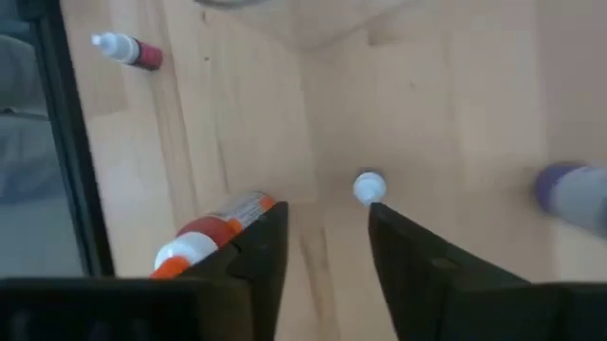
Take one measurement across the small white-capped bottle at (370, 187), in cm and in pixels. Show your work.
Actual span ≈ 2.0 cm
Edges: (354, 193), (385, 182)
Span in pixels = sqrt((385 - 354)^2 + (193 - 182)^2) = 33 px
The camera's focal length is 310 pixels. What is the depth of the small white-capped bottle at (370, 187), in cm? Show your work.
Depth = focal length * actual span / span in pixels = 310 * 2.0 / 33 = 18.8 cm
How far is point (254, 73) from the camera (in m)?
0.207
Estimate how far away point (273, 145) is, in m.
0.209
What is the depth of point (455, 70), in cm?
18.0
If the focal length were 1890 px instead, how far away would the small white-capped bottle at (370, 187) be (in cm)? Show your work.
Depth = focal length * actual span / span in pixels = 1890 * 2.0 / 33 = 114.5 cm
